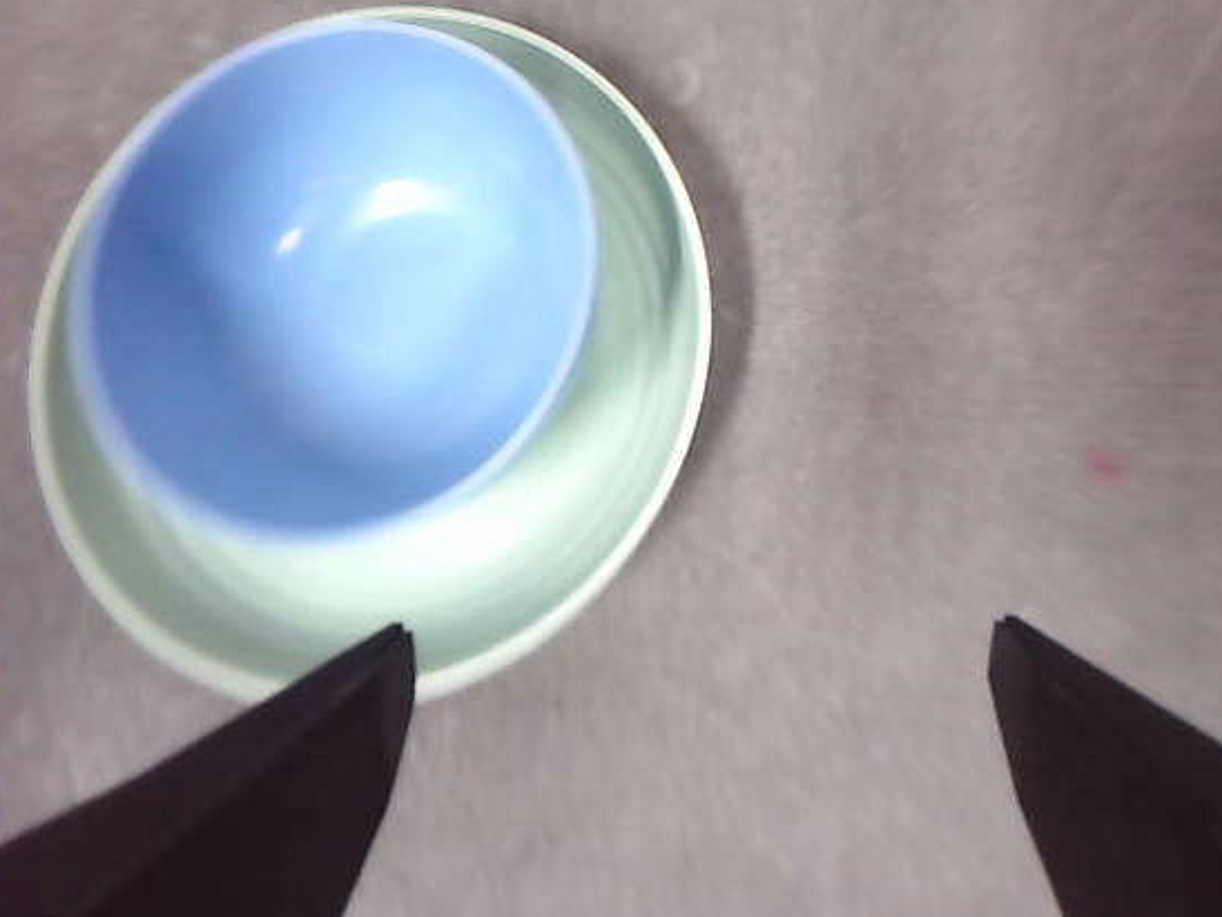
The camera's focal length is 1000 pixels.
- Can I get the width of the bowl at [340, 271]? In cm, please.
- The bowl at [340, 271]: about 13.5 cm.
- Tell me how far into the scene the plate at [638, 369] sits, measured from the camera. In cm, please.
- Around 29.0 cm.
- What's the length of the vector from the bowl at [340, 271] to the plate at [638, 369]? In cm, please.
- Looks like 10.1 cm.
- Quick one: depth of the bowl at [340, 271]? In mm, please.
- It's 312 mm away.
